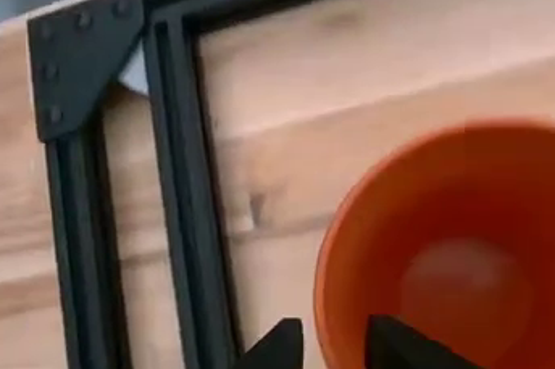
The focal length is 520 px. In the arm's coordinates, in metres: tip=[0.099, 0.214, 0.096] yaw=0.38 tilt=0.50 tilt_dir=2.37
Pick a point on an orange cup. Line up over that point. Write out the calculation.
Orange cup: pixel (513, 276)
Spot straight below the gripper: (372, 321)
Gap right in the image ~ 0.052 m
Gap up in the image ~ 0.017 m
Image right, in the arm's axes = (cos(yaw), sin(yaw)) = (cos(0.38), sin(0.38)) = (0.929, 0.371)
Image up, in the arm's axes = (-sin(yaw), cos(yaw)) = (-0.371, 0.929)
Move = gap right * image right + gap up * image up = 0.052 * (0.929, 0.371) + 0.017 * (-0.371, 0.929) = (0.042, 0.035) m
New position = tip + move = (0.099, 0.214) + (0.042, 0.035) = (0.141, 0.249) m
Distance to move = sqrt(0.042**2 + 0.035**2) = 0.055 m
Lined up before the move (within 0.02 m)? 0.055 >= 0.02, so no
